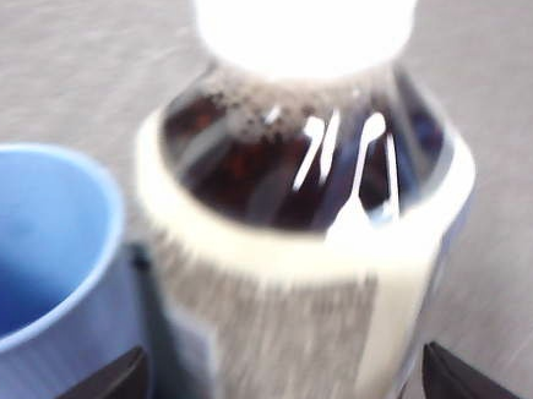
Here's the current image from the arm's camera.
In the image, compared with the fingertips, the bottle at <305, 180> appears higher.
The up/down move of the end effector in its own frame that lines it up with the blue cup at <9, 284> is 0.028 m down.
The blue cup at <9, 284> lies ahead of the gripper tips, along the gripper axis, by 0.094 m.
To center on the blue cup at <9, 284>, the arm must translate left.
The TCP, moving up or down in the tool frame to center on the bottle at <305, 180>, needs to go 0.049 m up.
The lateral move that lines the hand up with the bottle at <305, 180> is 0.002 m right.
